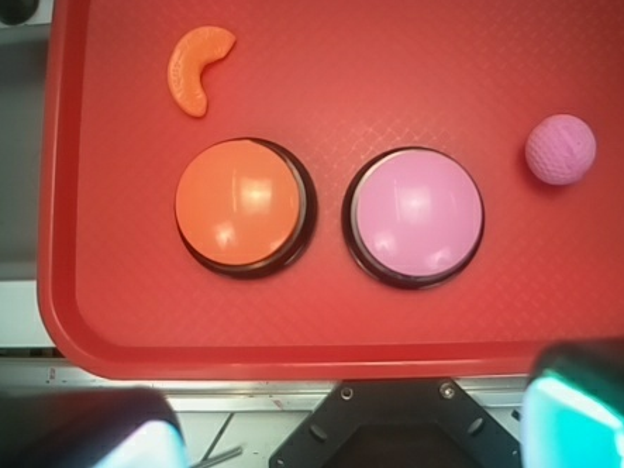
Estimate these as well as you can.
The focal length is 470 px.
Prompt: From the camera's view, is it untrue that the pink ball at (562, 150) is not to the right of the pink button at (417, 214)?
Response: Yes.

Prompt: After a horizontal flip of the picture, which one should I tell a viewer is the rightmost, the pink ball at (562, 150) or the pink button at (417, 214)?
Response: The pink button.

Prompt: Which of the pink ball at (562, 150) or the pink button at (417, 214) would throw a shadow covering more area if both stood equally far from a single light?
Response: The pink button.

